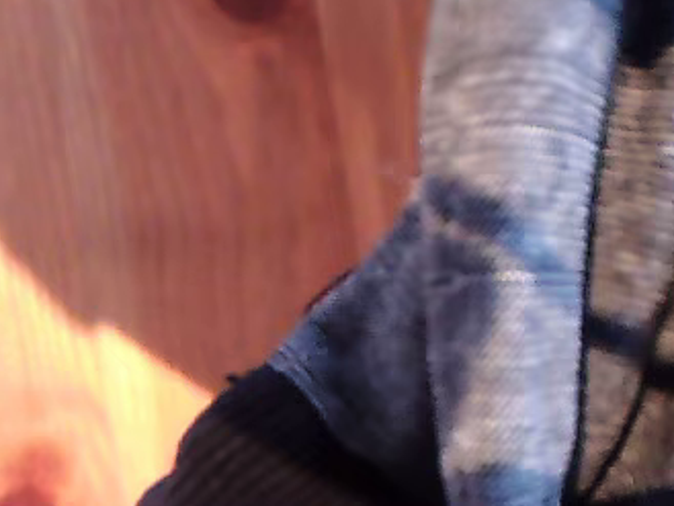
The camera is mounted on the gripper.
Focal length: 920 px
camera proximity the surface at x=111, y=334 vs the surface at x=320, y=394 = The surface at x=320, y=394.
camera proximity the surface at x=593, y=119 vs the surface at x=347, y=39 = The surface at x=593, y=119.
camera proximity the surface at x=670, y=271 vs the surface at x=259, y=341 = The surface at x=670, y=271.
the surface at x=334, y=474 depth (from camera) = 12 cm.
measured distance the surface at x=347, y=39 to the surface at x=259, y=341 = 5 cm.
